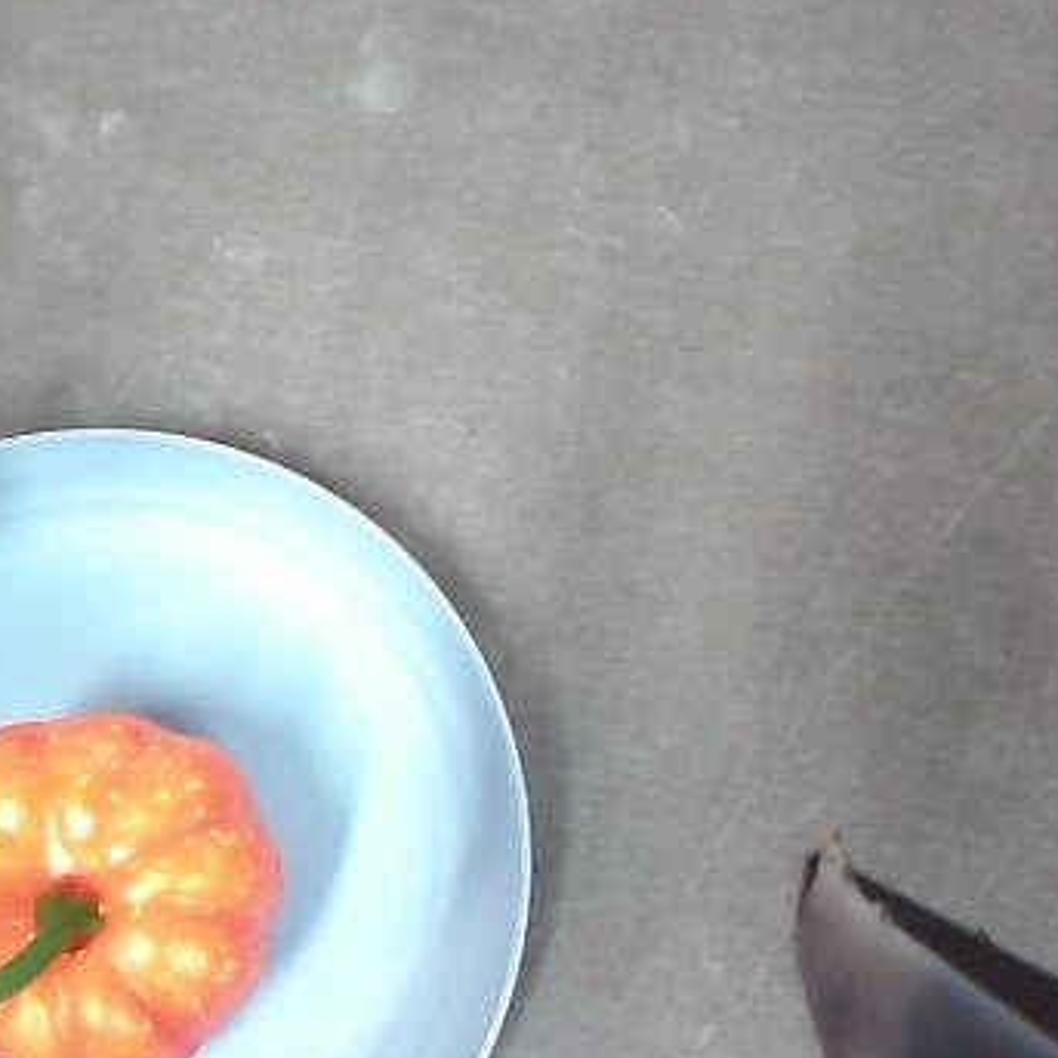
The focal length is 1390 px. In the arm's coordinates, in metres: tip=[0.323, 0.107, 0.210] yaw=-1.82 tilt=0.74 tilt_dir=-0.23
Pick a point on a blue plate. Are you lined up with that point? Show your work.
Blue plate: at (66, 572)
Where the gripper would land if it went straight down: (333, 1042)
Gap right in the image ~ -0.067 m
Gap up in the image ~ 0.111 m
Image right, in the arm's axes = (cos(yaw), sin(yaw)) = (cos(-1.82), sin(-1.82)) = (-0.247, -0.969)
Image up, in the arm's axes = (-sin(yaw), cos(yaw)) = (0.969, -0.247)
Move = gap right * image right + gap up * image up = -0.067 * (-0.247, -0.969) + 0.111 * (0.969, -0.247) = (0.124, 0.038) m
Target = tip + move = (0.323, 0.107) + (0.124, 0.038) = (0.447, 0.145) m
Length of the move = sqrt(0.124**2 + 0.038**2) = 0.130 m
Lined up (within 0.02 m)? 0.130 >= 0.02, so no
